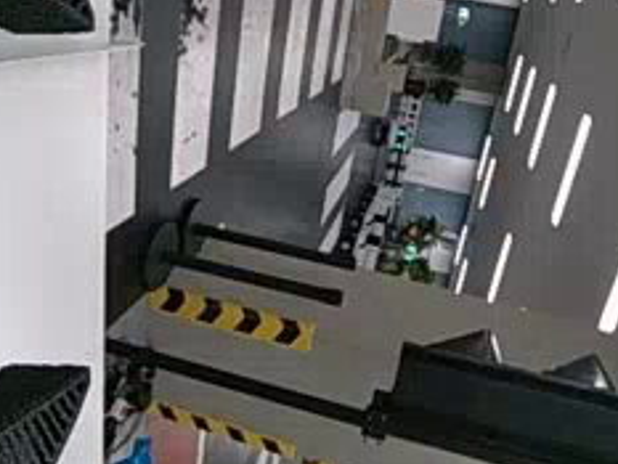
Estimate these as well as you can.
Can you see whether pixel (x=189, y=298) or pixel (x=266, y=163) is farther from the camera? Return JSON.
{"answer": "pixel (x=266, y=163)"}
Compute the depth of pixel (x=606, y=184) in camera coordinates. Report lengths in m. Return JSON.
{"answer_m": 5.01}
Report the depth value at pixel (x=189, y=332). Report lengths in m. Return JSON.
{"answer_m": 2.79}
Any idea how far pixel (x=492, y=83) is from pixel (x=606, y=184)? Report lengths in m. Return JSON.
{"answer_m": 9.89}
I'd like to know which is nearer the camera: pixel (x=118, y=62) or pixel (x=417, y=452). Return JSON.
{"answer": "pixel (x=118, y=62)"}
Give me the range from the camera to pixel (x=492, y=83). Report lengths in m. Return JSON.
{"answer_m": 14.13}
